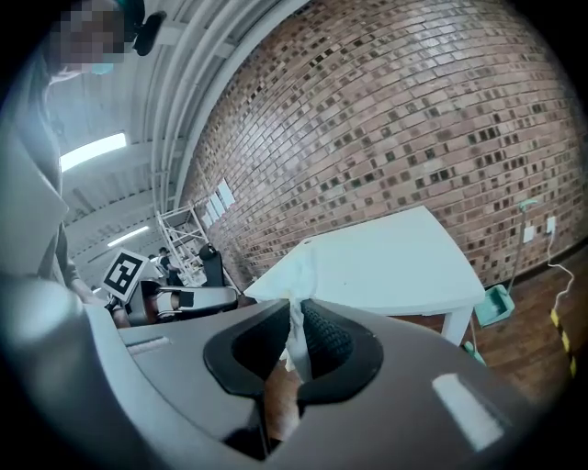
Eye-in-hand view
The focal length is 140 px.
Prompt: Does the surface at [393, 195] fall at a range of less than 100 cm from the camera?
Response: yes

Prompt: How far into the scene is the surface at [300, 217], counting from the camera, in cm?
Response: 100.4

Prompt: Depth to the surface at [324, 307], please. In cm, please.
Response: 8.6

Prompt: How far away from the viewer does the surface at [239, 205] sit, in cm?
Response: 135.5

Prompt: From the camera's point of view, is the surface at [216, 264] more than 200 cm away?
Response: no

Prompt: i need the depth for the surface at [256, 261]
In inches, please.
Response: 62.4

